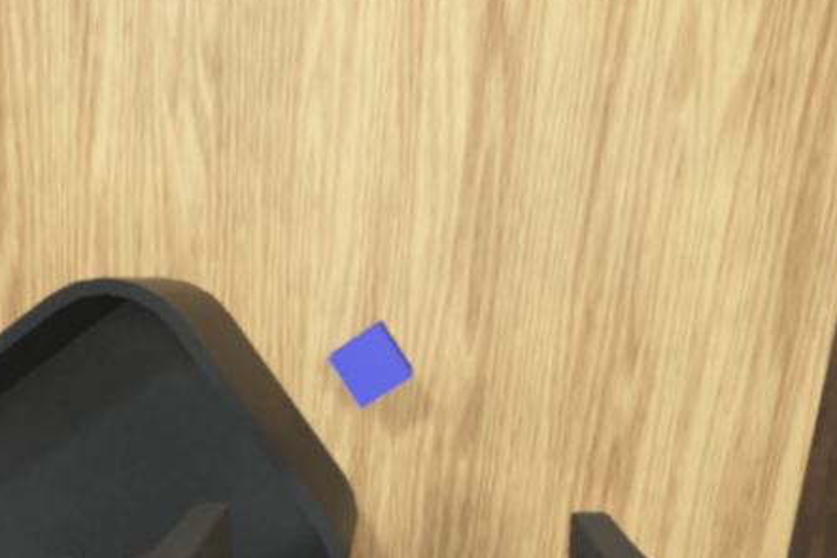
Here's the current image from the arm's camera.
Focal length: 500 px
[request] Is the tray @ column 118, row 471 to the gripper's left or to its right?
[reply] left
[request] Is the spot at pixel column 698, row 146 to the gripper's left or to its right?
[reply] right
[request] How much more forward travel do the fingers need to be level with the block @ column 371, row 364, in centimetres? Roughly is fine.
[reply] 4
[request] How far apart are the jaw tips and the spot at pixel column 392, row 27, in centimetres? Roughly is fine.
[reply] 16
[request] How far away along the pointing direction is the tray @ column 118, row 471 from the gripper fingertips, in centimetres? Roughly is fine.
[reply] 6
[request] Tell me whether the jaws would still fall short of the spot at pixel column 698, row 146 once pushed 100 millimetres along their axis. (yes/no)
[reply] No
